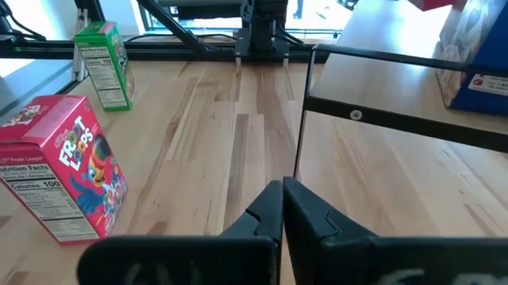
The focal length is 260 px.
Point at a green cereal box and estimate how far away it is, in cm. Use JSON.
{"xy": [99, 42], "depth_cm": 35.6}
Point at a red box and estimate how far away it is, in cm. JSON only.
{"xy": [62, 176], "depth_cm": 19.0}
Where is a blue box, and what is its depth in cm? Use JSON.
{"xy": [473, 36], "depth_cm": 15.4}
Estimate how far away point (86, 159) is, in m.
0.220
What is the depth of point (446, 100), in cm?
16.8
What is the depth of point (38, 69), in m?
0.548
